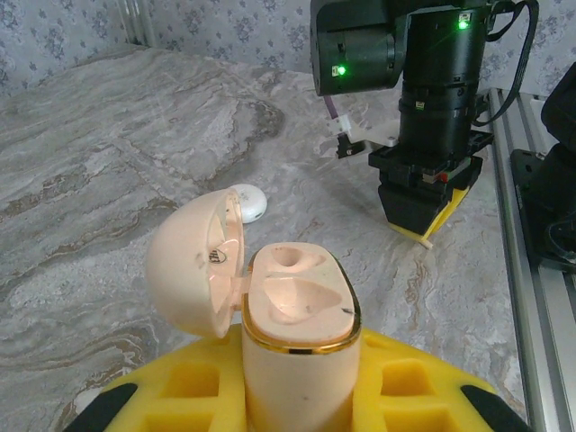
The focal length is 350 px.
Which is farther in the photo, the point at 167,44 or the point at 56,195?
the point at 167,44

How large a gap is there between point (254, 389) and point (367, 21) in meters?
0.245

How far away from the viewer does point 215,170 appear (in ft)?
1.402

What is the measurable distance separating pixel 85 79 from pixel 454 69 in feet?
1.944

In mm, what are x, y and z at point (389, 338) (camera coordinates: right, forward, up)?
(22, 79, -28)

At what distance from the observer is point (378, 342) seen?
0.078 meters

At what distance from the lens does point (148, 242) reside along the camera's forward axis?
1.127 feet

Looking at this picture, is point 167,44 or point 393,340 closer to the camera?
point 393,340

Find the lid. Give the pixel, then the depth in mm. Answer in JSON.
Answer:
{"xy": [193, 265], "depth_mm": 61}

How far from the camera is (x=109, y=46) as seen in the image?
71.9 centimetres

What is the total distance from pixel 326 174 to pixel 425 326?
21.2cm

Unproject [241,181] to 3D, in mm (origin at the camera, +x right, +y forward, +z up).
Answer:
(-59, 415, 41)

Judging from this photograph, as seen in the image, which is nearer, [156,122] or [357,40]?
[357,40]

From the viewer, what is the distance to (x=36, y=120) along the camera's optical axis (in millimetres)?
494

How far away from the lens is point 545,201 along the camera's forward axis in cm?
38.1

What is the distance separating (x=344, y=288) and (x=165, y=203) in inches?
13.63

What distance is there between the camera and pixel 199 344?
0.076 meters

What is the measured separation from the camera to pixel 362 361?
2.71 inches
